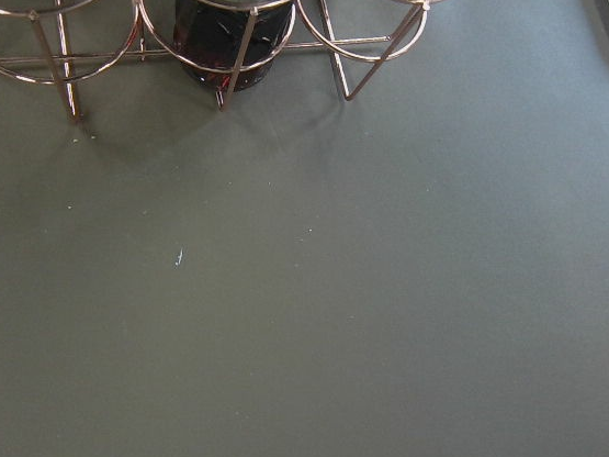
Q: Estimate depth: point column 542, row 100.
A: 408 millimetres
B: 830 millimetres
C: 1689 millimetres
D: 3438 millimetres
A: A: 408 millimetres
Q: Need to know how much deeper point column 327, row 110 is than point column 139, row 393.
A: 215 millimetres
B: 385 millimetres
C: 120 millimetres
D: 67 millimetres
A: D: 67 millimetres
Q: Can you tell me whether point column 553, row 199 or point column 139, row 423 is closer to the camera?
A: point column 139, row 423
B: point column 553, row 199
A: A: point column 139, row 423
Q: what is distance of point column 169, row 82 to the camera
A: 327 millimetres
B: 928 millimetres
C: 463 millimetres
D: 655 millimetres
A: A: 327 millimetres
